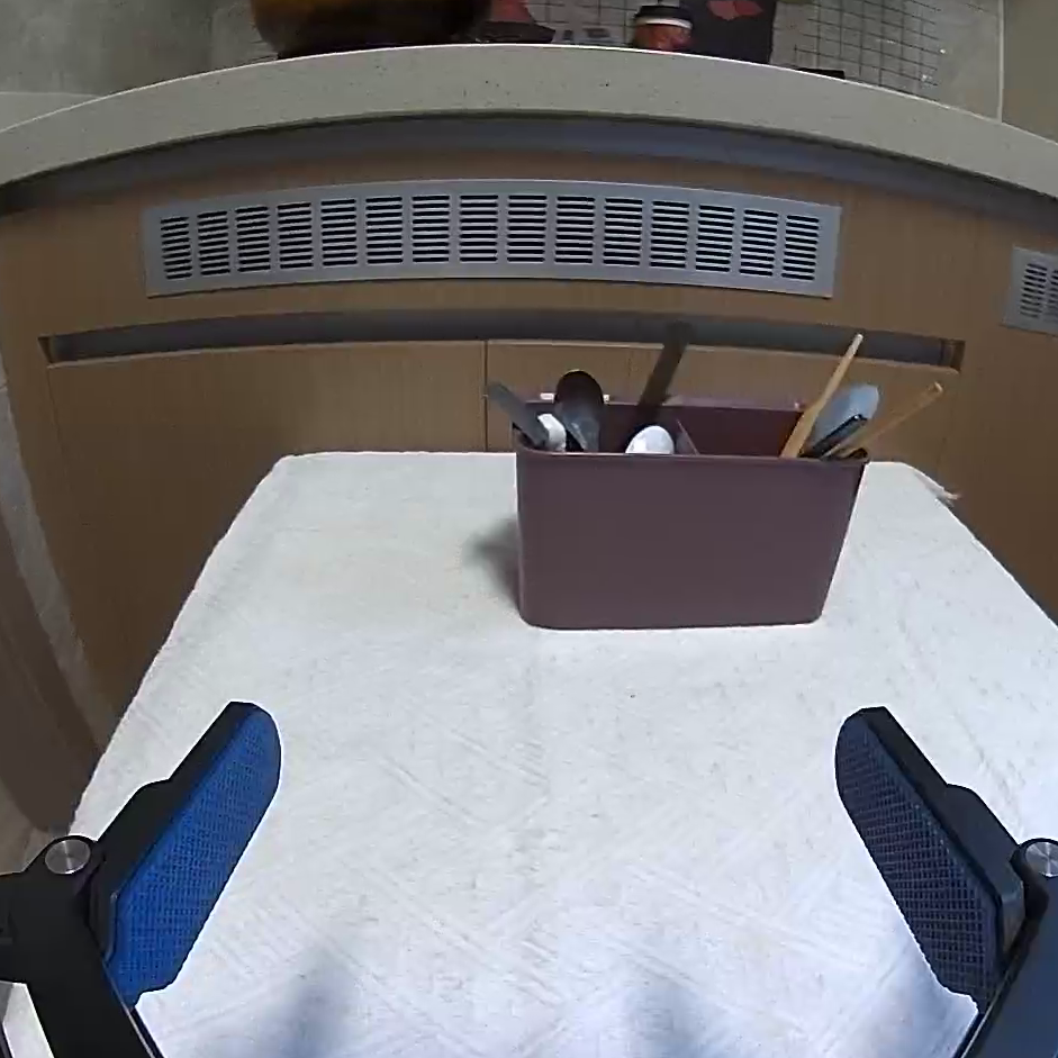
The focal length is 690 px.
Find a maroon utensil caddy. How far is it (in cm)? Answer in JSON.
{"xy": [730, 531], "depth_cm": 35.1}
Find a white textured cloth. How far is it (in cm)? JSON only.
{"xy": [554, 921], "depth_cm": 22.0}
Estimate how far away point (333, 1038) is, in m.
0.170
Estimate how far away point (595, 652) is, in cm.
36.1
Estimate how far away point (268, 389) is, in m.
0.563
